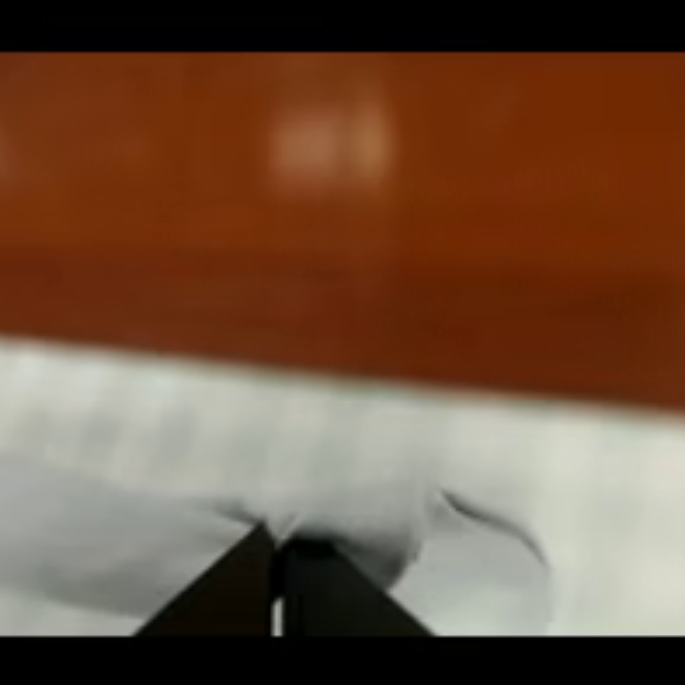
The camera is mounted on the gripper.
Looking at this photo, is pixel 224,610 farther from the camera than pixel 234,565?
No.
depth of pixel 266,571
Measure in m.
Its depth is about 0.158 m.
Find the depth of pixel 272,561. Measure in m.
The depth is 0.170 m.
